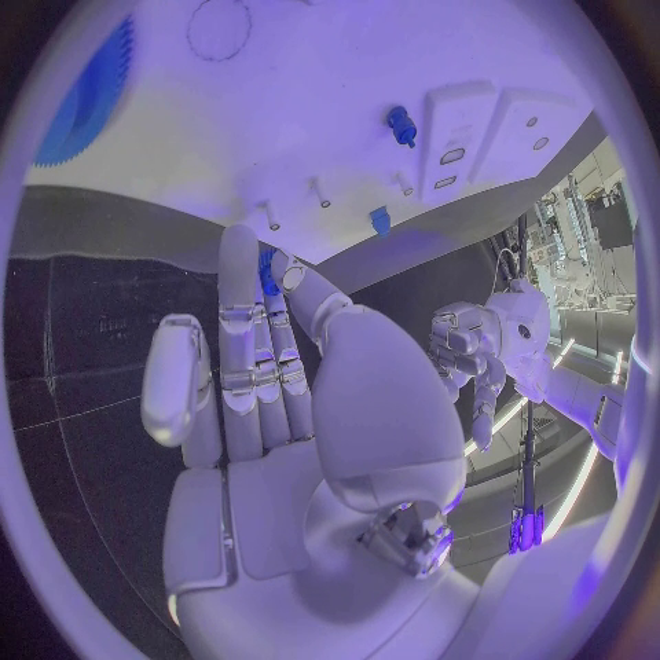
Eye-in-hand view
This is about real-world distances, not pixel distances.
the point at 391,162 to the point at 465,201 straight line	18 centimeters
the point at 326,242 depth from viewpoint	23 centimeters
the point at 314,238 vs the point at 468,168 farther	the point at 314,238
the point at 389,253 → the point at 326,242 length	19 centimeters
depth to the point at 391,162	12 centimeters
